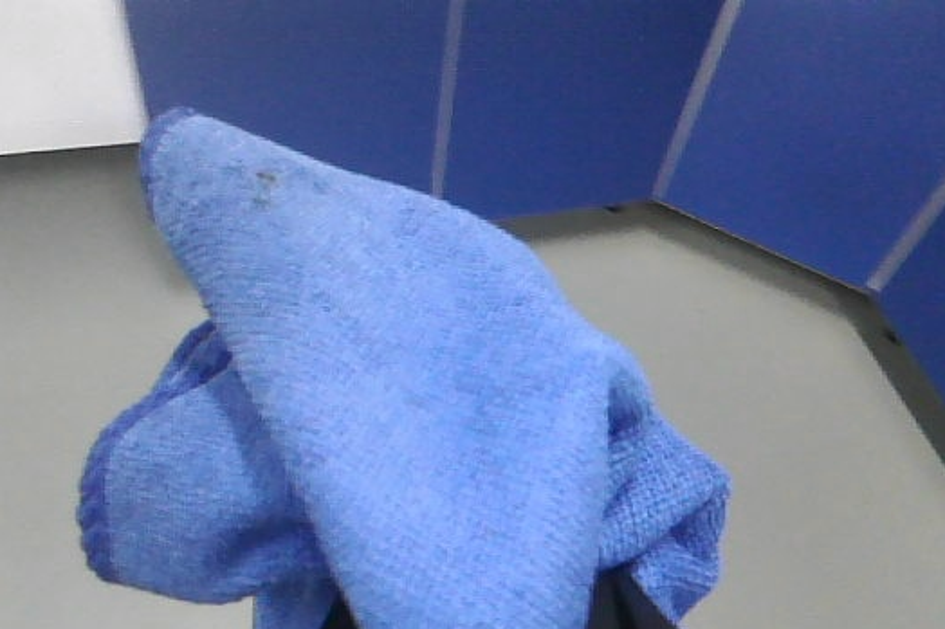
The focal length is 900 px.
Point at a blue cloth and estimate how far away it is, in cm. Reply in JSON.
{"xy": [433, 453], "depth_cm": 10.2}
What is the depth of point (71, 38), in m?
1.399
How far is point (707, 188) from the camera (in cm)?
150.0
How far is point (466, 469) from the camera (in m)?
0.102
